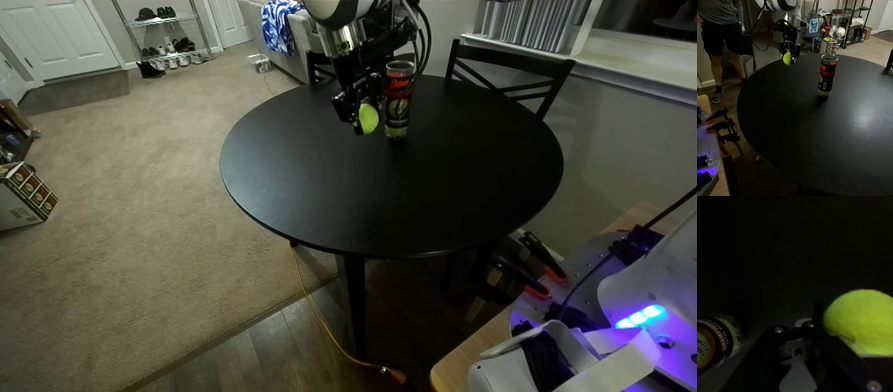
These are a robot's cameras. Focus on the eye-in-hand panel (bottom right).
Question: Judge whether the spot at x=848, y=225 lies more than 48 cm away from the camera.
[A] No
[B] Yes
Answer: A

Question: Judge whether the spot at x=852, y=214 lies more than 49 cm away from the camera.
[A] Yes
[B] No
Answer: B

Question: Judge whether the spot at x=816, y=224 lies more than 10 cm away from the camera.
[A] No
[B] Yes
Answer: B

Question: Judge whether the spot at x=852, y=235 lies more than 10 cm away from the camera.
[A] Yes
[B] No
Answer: A

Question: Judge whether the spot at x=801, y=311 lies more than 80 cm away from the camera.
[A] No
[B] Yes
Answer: A

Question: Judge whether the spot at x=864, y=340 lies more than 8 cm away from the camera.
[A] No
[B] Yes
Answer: B

